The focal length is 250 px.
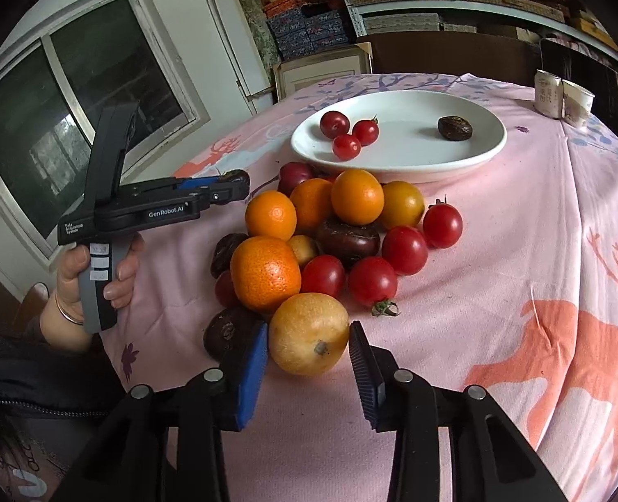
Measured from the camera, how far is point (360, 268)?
139mm

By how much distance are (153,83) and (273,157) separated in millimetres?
1288

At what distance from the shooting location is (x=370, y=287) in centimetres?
13.3

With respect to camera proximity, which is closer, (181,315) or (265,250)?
(265,250)

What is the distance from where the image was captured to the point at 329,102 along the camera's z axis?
482 mm

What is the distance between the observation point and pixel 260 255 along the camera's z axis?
0.132 metres

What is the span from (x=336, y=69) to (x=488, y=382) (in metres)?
1.475

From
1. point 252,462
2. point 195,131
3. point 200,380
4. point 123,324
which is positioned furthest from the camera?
point 195,131

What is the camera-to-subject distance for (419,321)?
0.128 meters

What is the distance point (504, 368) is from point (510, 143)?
11.10 inches

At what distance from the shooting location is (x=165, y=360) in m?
0.150

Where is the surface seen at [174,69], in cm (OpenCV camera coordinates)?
(-74.0, -102.5, 98.2)

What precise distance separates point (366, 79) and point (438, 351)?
0.693 metres

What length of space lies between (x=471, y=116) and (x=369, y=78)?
43.6cm

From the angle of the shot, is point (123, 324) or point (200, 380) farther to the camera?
point (123, 324)

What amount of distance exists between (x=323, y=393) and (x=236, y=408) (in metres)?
0.065

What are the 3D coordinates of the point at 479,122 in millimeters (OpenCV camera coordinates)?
(210, -163, 230)

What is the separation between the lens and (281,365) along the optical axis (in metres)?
0.111

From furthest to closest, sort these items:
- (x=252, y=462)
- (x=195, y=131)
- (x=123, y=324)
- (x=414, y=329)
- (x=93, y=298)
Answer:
(x=195, y=131) > (x=123, y=324) > (x=93, y=298) > (x=414, y=329) > (x=252, y=462)

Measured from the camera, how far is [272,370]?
13.1 centimetres

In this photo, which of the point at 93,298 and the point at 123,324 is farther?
the point at 123,324

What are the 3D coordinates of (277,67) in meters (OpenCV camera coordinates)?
(-0.199, -1.181, 1.294)

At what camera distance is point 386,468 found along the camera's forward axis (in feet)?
0.249
